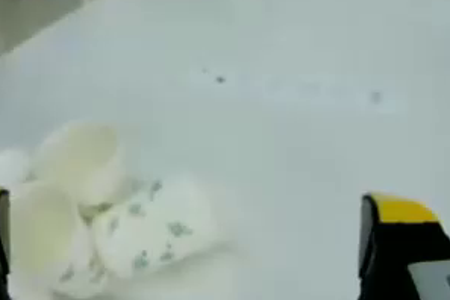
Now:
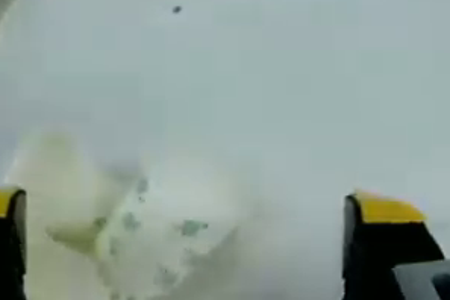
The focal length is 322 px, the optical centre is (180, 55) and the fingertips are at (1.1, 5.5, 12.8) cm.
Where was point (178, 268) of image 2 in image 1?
[154, 259]
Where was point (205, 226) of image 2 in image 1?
[190, 233]
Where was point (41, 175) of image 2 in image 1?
[72, 151]
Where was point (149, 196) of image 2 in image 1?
[158, 196]
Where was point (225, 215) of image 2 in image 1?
[208, 231]
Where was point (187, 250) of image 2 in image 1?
[168, 247]
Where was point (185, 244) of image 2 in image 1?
[169, 242]
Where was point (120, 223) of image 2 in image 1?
[126, 209]
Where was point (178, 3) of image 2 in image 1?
[215, 72]
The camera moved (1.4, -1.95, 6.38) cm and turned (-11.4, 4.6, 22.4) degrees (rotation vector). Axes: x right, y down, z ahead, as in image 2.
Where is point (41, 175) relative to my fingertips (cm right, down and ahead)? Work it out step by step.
Match in image 1: (72, 151)
Lens distortion: too large to triangulate
Depth ≈ 17.0 cm
Right of the camera ≈ -8.3 cm
Down from the camera ≈ 7.2 cm
Offset = (right, down, depth) - fingertips = (-8.3, 7.2, 17.0) - (1.1, 5.5, 12.8) = (-9.4, 1.7, 4.2) cm
Would closing now pinch that exact spot? no
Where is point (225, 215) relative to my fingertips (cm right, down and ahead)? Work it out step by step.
Match in image 1: (208, 231)
Lens distortion: significant, but it mostly cancels in the depth
Corrected for the turn = (208, 231) rotated by (11.4, -4.6, -22.4) degrees = (229, 139)
Disparity in y = 139 - 215 = -76 px
Pixels from centre = 139 - 55 = 84 px
Depth = (focal length × move down - pixels from centre × move ahead) / disparity = (322 × (-1.95) - 84 × 6.38) / (-76) = (-627.9 - 535.92) / (-76) = -1163.82 / (-76) = 15.3 cm
Right of the camera ≈ 2.3 cm
Down from the camera ≈ 8.5 cm
Offset = (right, down, depth) - fingertips = (2.3, 8.5, 15.3) - (1.1, 5.5, 12.8) = (1.2, 3.0, 2.5) cm
Would closing now pinch that exact spot? no
